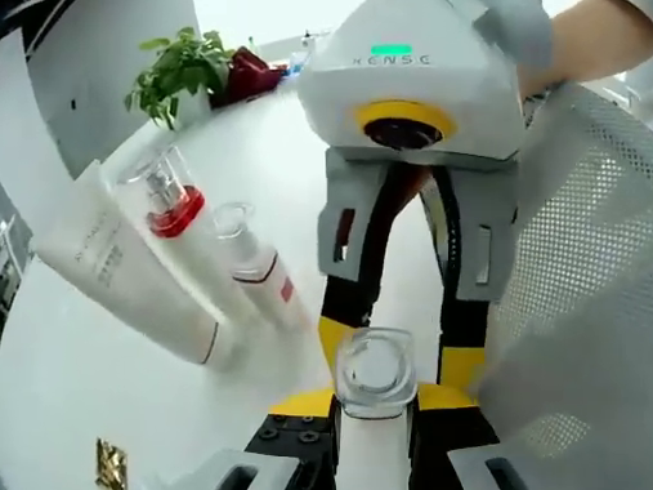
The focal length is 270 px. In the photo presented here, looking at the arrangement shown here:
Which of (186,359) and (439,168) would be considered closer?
(439,168)

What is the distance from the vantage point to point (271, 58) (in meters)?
1.783

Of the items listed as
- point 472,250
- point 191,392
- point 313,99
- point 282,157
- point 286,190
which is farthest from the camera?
point 282,157

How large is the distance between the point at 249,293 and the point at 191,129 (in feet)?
2.502

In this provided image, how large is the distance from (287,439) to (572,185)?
206 millimetres

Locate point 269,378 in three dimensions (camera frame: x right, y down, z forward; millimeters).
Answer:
(-49, 108, 202)

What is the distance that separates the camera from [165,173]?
0.144 meters

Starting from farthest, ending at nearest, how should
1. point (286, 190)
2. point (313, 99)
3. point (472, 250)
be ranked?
point (286, 190), point (472, 250), point (313, 99)

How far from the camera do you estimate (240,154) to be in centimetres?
48.9

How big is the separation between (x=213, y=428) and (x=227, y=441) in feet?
0.058

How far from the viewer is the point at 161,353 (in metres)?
0.231

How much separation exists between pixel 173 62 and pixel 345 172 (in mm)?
821

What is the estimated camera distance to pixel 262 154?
466 mm

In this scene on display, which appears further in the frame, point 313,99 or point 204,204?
point 204,204

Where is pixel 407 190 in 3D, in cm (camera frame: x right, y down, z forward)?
(4.1, -2.8, 13.3)

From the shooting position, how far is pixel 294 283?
0.263m

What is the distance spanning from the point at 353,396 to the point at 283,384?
0.451 feet

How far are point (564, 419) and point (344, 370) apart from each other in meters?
0.192

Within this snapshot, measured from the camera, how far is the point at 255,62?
0.761m

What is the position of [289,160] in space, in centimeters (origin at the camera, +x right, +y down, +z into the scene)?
(-6.2, -13.7, 42.8)

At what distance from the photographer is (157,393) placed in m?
0.201

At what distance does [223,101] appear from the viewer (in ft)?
2.651
